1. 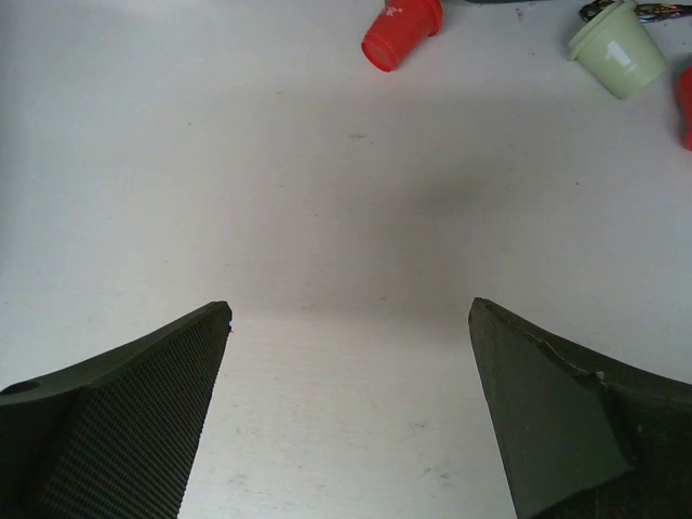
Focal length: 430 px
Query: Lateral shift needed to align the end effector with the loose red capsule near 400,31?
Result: Right: 3.4 cm.
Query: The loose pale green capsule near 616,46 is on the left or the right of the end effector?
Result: Right.
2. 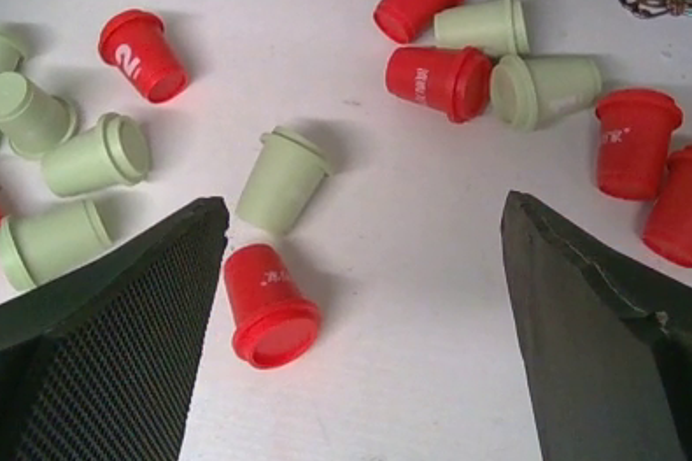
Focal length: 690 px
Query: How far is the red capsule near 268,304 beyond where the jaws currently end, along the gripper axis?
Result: About 3.6 cm.
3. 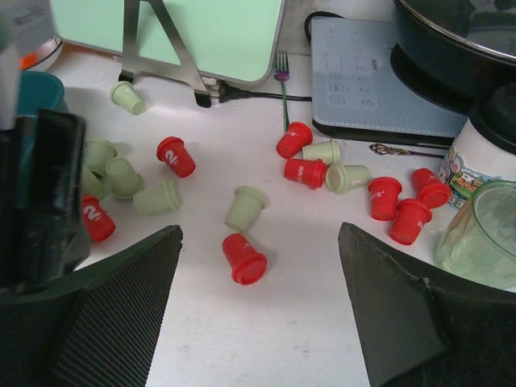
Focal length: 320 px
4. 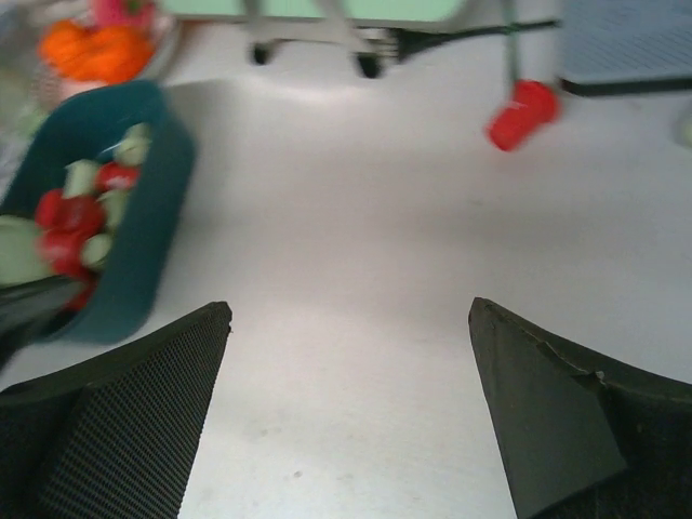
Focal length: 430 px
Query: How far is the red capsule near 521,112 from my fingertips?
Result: About 21.5 cm.
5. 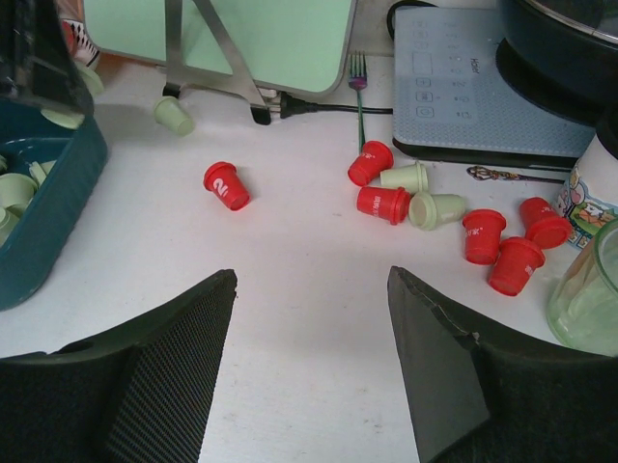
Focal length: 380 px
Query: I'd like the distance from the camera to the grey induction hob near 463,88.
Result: About 40.5 cm.
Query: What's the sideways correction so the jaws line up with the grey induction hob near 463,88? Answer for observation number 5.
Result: Right: 16.9 cm.
